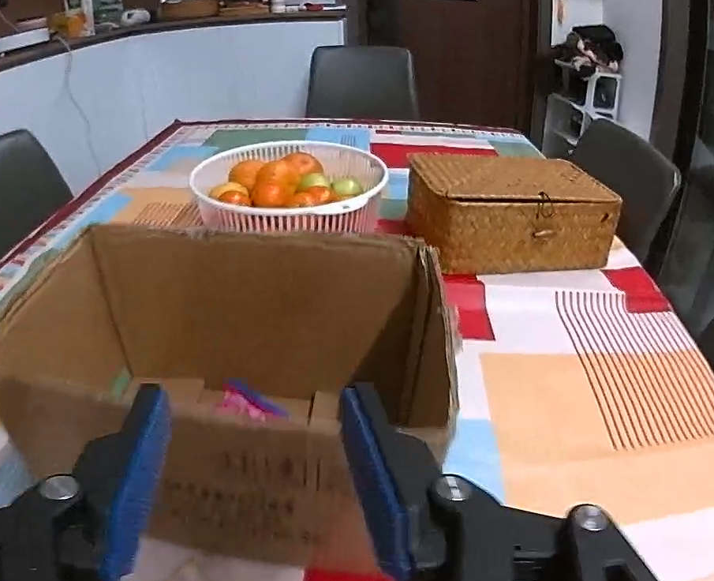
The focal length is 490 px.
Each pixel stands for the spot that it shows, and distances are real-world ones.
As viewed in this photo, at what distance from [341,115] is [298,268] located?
4.709 feet

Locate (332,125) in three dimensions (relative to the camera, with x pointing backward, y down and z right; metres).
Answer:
(-1.092, -0.382, -0.049)

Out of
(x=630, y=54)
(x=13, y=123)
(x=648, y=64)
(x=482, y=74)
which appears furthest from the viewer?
(x=482, y=74)

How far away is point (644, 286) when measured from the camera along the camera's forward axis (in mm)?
540

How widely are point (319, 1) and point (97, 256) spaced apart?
1997mm

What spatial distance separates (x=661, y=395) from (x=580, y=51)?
1.97 metres

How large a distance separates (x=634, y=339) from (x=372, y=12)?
2.15 metres

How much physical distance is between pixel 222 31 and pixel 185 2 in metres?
0.24

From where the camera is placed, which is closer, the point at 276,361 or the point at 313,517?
the point at 313,517

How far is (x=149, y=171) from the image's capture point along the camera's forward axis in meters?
0.82

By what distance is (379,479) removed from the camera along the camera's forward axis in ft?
0.30

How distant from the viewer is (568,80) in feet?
6.33

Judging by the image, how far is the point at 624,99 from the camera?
1.80 metres

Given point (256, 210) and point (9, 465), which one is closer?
point (9, 465)

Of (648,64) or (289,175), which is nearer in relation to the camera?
(289,175)

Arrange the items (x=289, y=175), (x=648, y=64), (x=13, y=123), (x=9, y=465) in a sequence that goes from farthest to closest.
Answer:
1. (x=648, y=64)
2. (x=13, y=123)
3. (x=289, y=175)
4. (x=9, y=465)

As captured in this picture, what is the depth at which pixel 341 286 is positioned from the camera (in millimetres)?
310

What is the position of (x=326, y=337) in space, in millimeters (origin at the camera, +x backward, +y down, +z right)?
(-335, 32, -21)

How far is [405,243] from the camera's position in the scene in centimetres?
29.2

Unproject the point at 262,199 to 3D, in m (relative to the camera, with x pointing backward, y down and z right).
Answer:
(-0.543, -0.104, -0.107)

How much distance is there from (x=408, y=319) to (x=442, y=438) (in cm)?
15.1

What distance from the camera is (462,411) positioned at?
0.39 meters

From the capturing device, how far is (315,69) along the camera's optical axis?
1.60 metres
